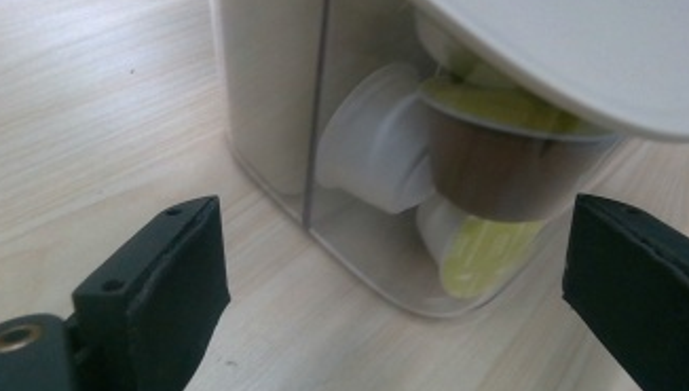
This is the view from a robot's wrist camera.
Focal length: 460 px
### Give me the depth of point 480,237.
15.5 centimetres

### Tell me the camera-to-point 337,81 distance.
13.2 centimetres

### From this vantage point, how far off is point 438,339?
17.2 centimetres

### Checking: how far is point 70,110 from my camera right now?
21.6 centimetres

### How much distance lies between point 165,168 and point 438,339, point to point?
13.5 centimetres

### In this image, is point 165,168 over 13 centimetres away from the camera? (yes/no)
yes

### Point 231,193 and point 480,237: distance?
10.6 centimetres

